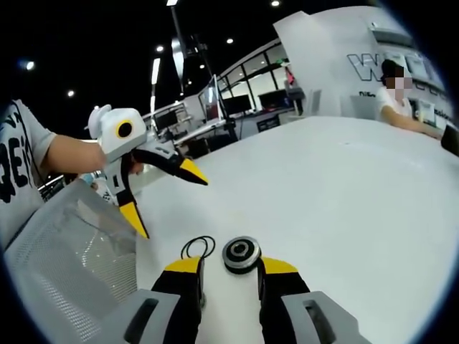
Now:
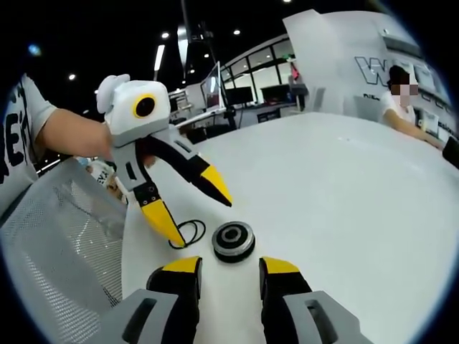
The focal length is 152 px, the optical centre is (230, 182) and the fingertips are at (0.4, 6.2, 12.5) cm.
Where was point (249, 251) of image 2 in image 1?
[255, 263]
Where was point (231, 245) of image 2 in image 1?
[239, 258]
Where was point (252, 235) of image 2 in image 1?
[258, 248]
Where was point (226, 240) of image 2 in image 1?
[235, 254]
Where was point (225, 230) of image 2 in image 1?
[234, 245]
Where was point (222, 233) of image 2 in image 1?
[231, 247]
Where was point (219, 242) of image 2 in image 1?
[229, 256]
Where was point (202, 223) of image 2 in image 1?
[211, 238]
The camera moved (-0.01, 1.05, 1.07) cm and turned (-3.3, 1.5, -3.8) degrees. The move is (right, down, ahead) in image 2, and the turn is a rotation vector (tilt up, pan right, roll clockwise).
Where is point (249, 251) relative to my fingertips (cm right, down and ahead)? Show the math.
Match in image 1: (255, 263)
Lens distortion: too large to triangulate
Depth ~ 12.9 cm
Right of the camera ~ 1.7 cm
Down from the camera ~ 6.4 cm
From the fingertips = (right, down, depth) - fingertips = (1.7, 6.4, 12.9) - (0.4, 6.2, 12.5) = (1.3, 0.2, 0.4) cm
If I closed now, would that point be between the fingertips? yes
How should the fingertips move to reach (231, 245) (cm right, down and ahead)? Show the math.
Match in image 1: (239, 258)
Lens distortion: small
Without the rotation = (239, 258) rotated by (3.3, -1.5, 3.8) degrees = (230, 248)
Shift in y = 248 - 245 = 3 px, too small to triangulate
Depth ~ 13.1 cm
Right of the camera ~ 0.0 cm
Down from the camera ~ 5.8 cm
From the fingertips = (right, down, depth) - fingertips = (0.0, 5.8, 13.1) - (0.4, 6.2, 12.5) = (-0.4, -0.4, 0.6) cm
If I closed now, would that point be between the fingertips? maybe
